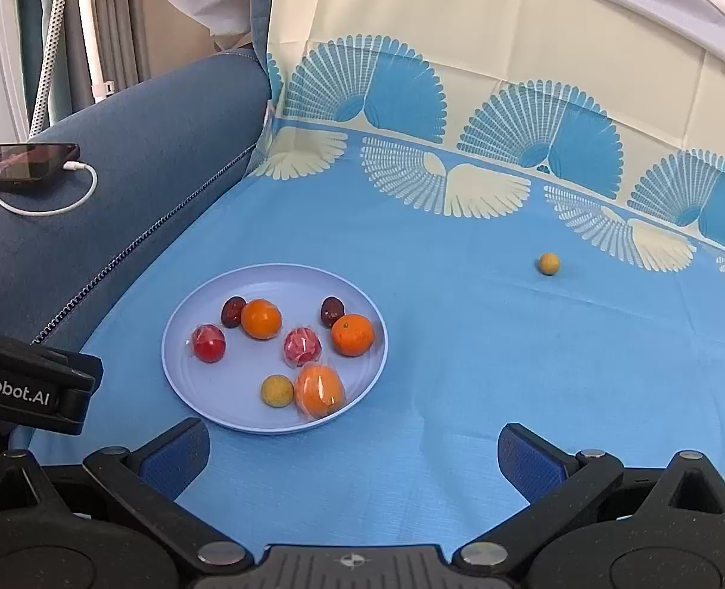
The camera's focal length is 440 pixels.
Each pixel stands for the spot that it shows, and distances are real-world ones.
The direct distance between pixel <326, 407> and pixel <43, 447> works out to 10 inches.
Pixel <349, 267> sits 20 inches from the camera.
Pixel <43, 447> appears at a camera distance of 11 inches.
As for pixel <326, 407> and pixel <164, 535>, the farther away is pixel <326, 407>.
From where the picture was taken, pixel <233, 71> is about 25 inches away.
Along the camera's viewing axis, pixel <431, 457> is 13 inches out.
